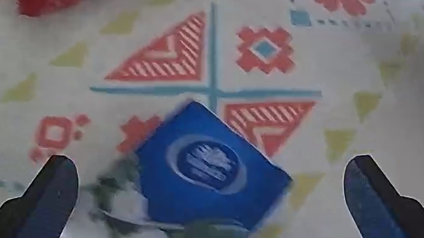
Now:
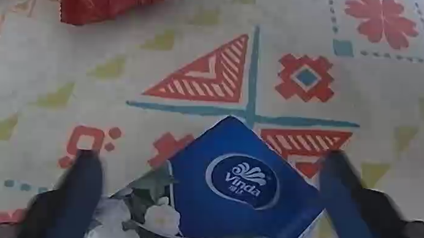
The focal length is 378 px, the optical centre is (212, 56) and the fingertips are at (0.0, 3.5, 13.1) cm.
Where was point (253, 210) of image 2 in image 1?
[219, 194]
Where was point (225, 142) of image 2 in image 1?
[188, 127]
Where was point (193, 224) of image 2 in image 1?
[161, 209]
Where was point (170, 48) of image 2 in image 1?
[130, 31]
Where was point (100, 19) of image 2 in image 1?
[57, 8]
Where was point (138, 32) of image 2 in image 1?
[97, 17]
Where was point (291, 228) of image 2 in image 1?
[257, 209]
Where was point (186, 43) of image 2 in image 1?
[145, 24]
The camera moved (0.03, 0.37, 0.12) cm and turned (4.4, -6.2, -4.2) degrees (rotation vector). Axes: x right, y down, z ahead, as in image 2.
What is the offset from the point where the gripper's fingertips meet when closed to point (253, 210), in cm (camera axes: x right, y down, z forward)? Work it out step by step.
In image 1: (219, 194)
Lens distortion: too large to triangulate
Depth ≈ 11.8 cm
Right of the camera ≈ 1.4 cm
Down from the camera ≈ 5.1 cm
From the fingertips = (right, down, depth) - fingertips = (1.4, 5.1, 11.8) - (0.0, 3.5, 13.1) = (1.4, 1.6, -1.3) cm
Is that point where the fingertips would close? maybe
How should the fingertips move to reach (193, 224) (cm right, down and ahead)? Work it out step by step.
In image 1: (161, 209)
Lens distortion: too large to triangulate
Depth ≈ 11.3 cm
Right of the camera ≈ -0.6 cm
Down from the camera ≈ 5.4 cm
From the fingertips = (right, down, depth) - fingertips = (-0.6, 5.4, 11.3) - (0.0, 3.5, 13.1) = (-0.6, 1.9, -1.8) cm
Is that point where the fingertips would close? maybe
